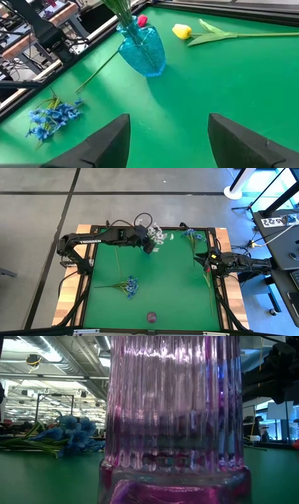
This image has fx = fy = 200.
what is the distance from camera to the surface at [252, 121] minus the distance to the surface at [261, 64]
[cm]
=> -6.0 centimetres.
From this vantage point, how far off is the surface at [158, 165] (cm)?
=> The depth is 29.1 centimetres.
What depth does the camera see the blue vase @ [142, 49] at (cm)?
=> The depth is 39.2 centimetres.
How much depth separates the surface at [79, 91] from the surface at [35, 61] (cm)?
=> About 140.2 centimetres further away.
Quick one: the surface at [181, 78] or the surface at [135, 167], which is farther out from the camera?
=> I think the surface at [181, 78].
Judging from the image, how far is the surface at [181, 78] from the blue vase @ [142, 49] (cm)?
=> approx 9.5 centimetres
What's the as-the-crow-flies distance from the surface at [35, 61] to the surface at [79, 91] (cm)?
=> About 168.7 centimetres apart.
